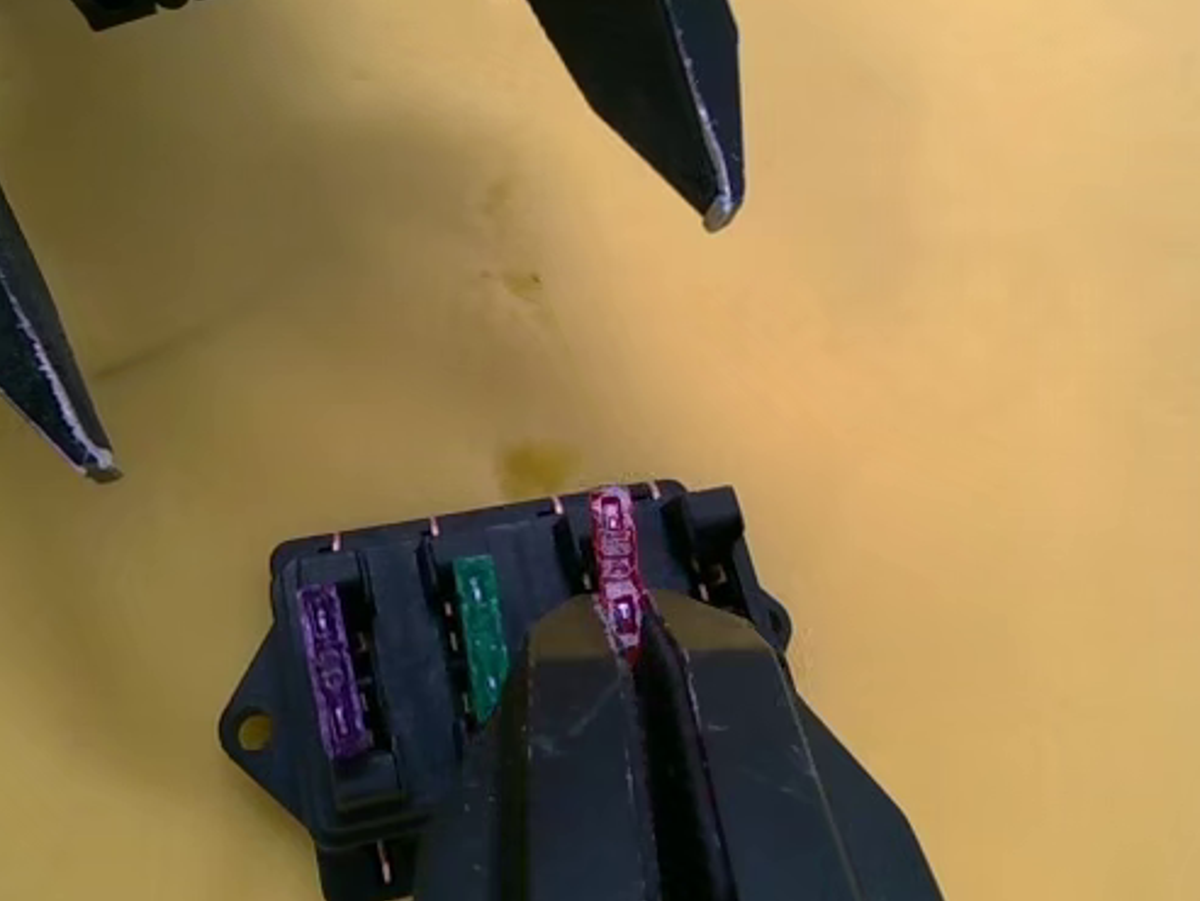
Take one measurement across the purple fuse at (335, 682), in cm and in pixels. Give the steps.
Physical span ≈ 2.4 cm
Edge pixels: (315, 584), (350, 756)
Span in the image = √((350 - 315)² + (756 - 584)²) = 176 px
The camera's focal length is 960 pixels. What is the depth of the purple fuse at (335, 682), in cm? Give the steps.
Distance from the camera = focal length · physical span / span in the image = 960 · 2.4 / 176 = 13.1 cm
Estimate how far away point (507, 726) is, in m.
0.07
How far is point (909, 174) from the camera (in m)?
0.19
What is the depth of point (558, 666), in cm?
7.7
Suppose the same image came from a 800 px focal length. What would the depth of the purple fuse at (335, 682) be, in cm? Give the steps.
Distance from the camera = focal length · physical span / span in the image = 800 · 2.4 / 176 = 10.9 cm
